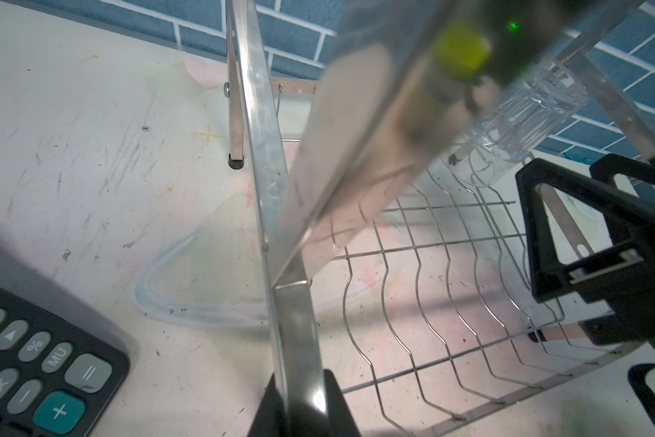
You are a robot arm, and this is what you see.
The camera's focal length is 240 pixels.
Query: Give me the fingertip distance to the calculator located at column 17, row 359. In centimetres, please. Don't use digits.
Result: Eighteen centimetres.
